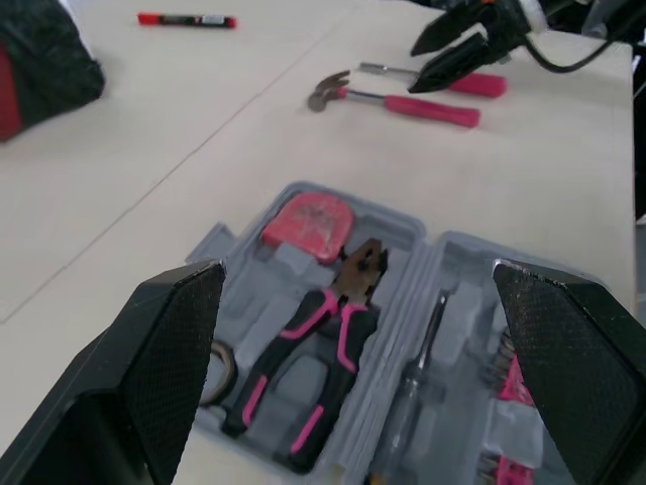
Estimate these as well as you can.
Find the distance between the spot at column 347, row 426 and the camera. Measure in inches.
approximately 8.2 in
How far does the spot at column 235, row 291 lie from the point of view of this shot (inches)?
approximately 10.7 in
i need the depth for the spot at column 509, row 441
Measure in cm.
approximately 20.7 cm
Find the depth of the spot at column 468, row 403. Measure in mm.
approximately 228 mm
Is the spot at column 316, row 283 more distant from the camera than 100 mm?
yep
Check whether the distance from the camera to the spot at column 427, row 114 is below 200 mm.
nope
